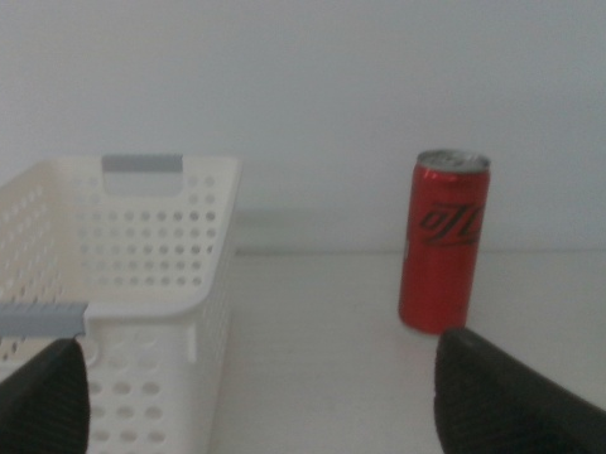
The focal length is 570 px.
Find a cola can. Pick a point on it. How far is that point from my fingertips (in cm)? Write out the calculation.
Where the fingertips would meet: pixel (268, 367), depth ~ 11.9 cm
Cola can: pixel (446, 242), depth ~ 44.1 cm
Forward = object depth - fingertip depth = 44.1 - 11.9 = 32.2 cm
Right of the fingertips ~ 14.7 cm
Down from the fingertips ~ -1.9 cm
Distance = sqrt(forward**2 + right**2 + down**2) = sqrt(32.2**2 + 14.7**2 + (-1.9)**2) = 35.4 cm
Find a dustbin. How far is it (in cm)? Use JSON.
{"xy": [92, 252], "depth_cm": 54.6}
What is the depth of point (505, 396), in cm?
9.0
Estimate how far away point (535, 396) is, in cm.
8.6
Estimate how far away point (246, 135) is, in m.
0.609
